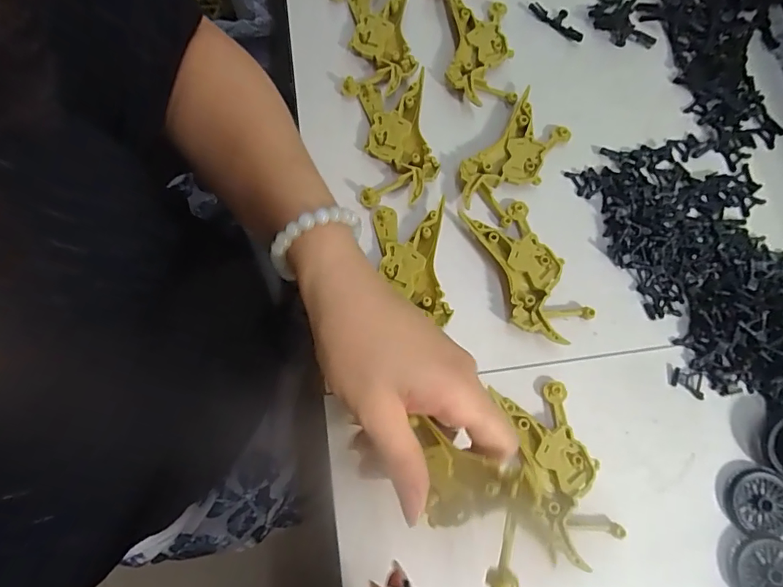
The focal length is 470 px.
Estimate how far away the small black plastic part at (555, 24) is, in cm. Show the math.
Edges: (530, 3), (582, 38)
Actual span ≈ 5.0 cm
Span in pixels = √((582 − 530)² + (38 − 3)²) = 63 px
Distance from the camera = focal length × actual span ÷ span in pixels = 470 × 5.0 ÷ 63 = 37.3 cm
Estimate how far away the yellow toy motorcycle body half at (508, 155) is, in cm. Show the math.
Edges: (528, 87), (465, 208)
Actual span ≈ 9.6 cm
Span in pixels = √((528 − 465)² + (208 − 87)²) = 136 px
Distance from the camera = focal length × actual span ÷ span in pixels = 470 × 9.6 ÷ 136 = 33.2 cm
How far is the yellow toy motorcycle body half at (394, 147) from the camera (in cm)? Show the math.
Edges: (423, 69), (409, 201)
Actual span ≈ 9.4 cm
Span in pixels = √((423 − 409)² + (201 − 69)²) = 133 px
Distance from the camera = focal length × actual span ÷ span in pixels = 470 × 9.4 ÷ 133 = 33.2 cm
